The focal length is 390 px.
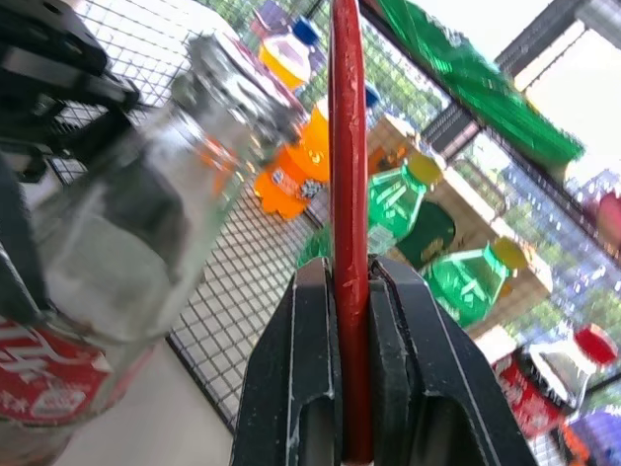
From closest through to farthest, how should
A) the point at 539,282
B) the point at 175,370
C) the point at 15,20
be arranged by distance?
1. the point at 15,20
2. the point at 175,370
3. the point at 539,282

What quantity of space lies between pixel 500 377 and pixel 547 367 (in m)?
0.036

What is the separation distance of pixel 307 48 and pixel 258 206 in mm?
171

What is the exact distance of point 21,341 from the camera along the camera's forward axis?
0.327ft

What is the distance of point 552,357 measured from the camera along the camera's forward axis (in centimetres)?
30.3

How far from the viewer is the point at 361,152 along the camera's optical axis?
0.072 m

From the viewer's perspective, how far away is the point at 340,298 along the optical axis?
7.1 centimetres

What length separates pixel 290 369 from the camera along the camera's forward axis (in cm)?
6.1

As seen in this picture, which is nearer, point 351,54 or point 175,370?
point 351,54

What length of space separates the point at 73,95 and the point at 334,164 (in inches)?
4.69

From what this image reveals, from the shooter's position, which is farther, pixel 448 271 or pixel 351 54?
pixel 448 271

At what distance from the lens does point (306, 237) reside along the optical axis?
0.432 metres

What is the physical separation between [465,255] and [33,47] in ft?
0.970

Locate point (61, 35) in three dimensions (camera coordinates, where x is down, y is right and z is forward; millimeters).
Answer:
(-65, -81, 125)

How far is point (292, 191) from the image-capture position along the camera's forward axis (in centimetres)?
38.5

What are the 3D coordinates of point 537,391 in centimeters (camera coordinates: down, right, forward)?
(12.0, 17.2, 29.3)

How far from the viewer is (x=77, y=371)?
0.368 ft

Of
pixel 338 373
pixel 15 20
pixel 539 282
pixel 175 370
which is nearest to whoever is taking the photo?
pixel 338 373

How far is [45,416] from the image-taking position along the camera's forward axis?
0.381 ft

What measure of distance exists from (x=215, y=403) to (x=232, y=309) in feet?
0.230

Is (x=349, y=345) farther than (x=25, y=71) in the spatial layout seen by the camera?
No

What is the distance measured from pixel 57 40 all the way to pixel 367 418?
14.4cm

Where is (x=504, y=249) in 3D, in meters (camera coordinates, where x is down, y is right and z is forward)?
(0.013, 0.150, 0.301)
